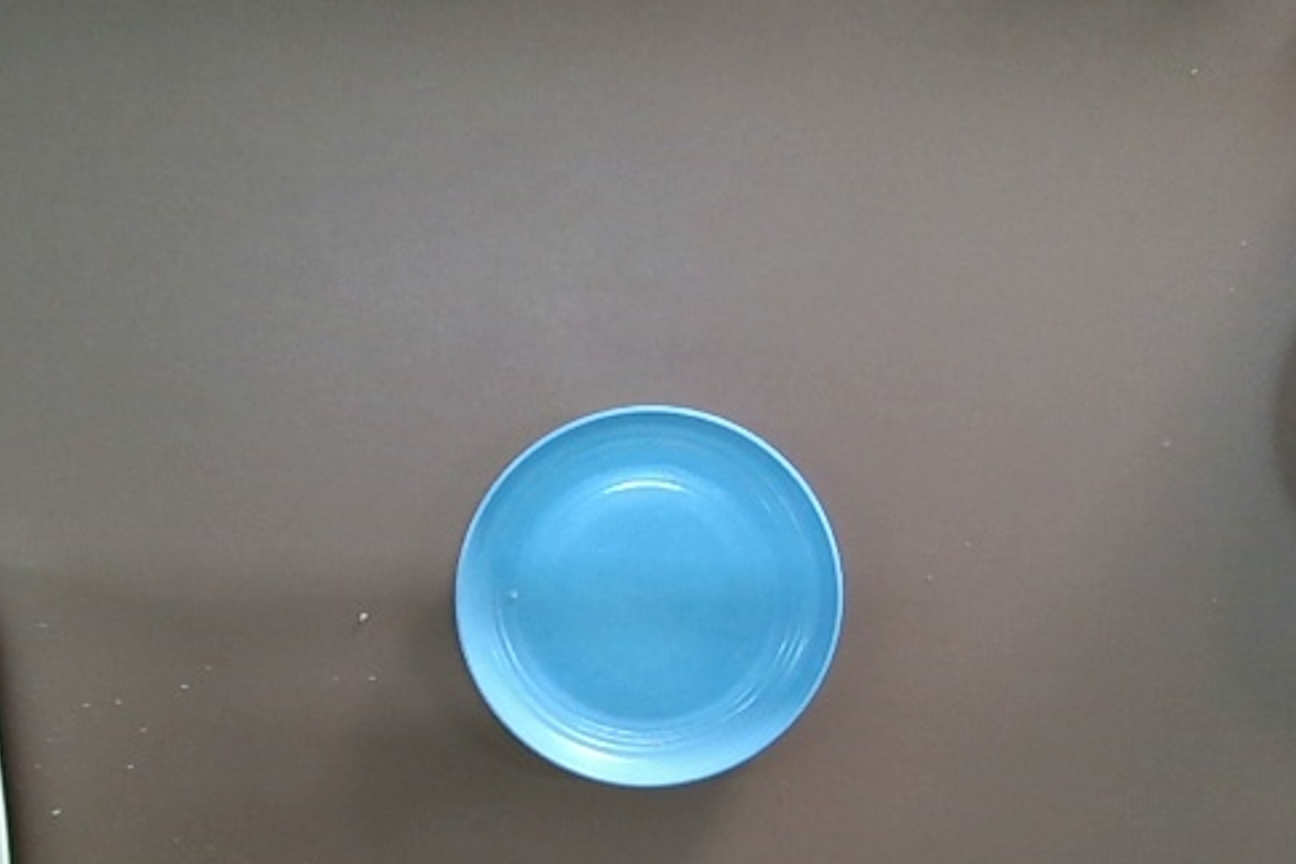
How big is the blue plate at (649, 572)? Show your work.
Physical size ≈ 19.7 cm
Edges: (457, 597), (841, 597)
Size in the image = 841 − 457 = 384 px
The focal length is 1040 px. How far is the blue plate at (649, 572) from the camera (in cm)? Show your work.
Depth = focal length × physical size ÷ size in the image = 1040 × 19.7 ÷ 384 = 53.4 cm
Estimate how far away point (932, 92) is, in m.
0.529
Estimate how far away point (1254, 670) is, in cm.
57.4
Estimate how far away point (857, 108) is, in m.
0.528
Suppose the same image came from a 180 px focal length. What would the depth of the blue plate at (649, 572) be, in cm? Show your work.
Depth = focal length × physical size ÷ size in the image = 180 × 19.7 ÷ 384 = 9.2 cm
